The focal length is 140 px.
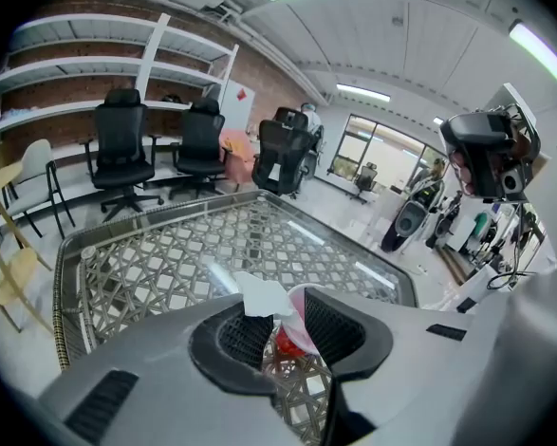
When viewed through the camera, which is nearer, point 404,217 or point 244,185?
point 404,217

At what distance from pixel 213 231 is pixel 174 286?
0.483 feet

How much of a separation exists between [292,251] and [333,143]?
16.731ft

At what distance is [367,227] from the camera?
236.2cm

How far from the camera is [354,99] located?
10.382 ft

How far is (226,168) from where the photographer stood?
1696mm

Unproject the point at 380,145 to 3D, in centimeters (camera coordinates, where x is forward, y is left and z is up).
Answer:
(354.6, -318.8, 242.3)

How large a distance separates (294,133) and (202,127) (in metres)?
1.114

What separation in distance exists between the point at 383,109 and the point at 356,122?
0.964m

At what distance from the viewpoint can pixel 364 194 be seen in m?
3.987

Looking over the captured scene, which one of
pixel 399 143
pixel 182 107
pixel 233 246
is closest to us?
pixel 233 246

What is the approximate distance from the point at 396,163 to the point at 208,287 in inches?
209.55

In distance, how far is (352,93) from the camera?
2883 millimetres

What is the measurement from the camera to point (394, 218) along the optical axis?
69.31 inches

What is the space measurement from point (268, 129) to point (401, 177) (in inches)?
181.07

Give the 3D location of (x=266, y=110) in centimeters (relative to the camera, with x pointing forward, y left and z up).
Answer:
(272.5, 30.2, 252.4)

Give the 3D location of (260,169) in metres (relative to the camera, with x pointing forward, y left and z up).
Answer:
(1.410, 0.187, 0.548)

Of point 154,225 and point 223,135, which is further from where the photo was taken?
point 223,135

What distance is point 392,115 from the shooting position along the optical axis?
2849 mm

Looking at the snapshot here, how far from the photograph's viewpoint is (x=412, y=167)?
3202 mm

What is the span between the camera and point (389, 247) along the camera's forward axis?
1.826 m

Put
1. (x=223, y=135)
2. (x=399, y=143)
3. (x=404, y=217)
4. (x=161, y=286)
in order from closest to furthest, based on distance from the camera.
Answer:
(x=161, y=286) → (x=404, y=217) → (x=223, y=135) → (x=399, y=143)

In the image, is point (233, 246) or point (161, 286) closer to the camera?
point (161, 286)
